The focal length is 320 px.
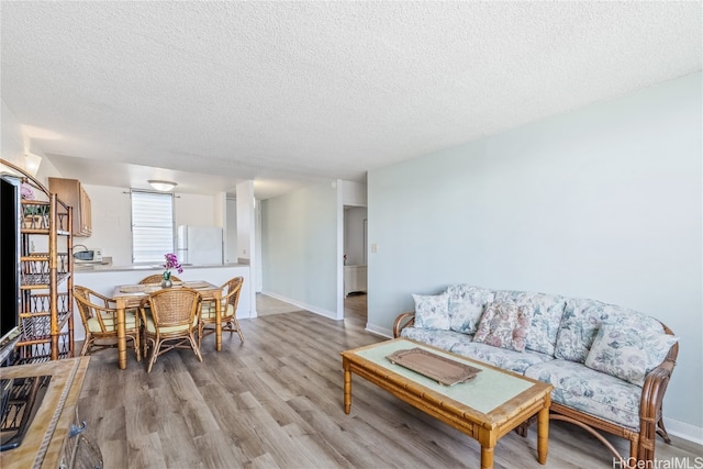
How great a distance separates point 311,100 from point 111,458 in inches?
101

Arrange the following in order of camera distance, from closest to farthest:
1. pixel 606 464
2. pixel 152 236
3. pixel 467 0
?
pixel 467 0
pixel 606 464
pixel 152 236

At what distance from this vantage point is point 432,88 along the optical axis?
2174 mm

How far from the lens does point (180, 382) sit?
9.49ft

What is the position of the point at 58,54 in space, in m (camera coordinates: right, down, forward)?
(-1.59, -0.98, 1.76)

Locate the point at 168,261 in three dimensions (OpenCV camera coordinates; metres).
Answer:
(-2.26, 0.34, 4.00)

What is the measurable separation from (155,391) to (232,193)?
4804 millimetres

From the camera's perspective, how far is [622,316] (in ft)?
7.28

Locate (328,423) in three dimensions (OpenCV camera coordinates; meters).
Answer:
(-0.16, 1.31, 2.25)

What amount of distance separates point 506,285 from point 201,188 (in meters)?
5.61

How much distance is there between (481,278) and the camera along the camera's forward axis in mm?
3275

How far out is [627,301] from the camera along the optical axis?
236cm

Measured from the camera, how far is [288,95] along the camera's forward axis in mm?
2264

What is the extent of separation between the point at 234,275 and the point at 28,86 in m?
3.67

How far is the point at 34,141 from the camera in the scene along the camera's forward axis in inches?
126

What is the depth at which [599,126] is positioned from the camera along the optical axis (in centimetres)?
248

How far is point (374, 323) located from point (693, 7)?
406cm

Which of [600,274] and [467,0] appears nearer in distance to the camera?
[467,0]

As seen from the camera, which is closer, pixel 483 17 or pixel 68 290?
pixel 483 17

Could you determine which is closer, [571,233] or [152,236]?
[571,233]

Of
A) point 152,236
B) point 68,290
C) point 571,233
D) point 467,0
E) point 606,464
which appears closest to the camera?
point 467,0

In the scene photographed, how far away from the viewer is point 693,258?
81.9 inches

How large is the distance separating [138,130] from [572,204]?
3.81 m
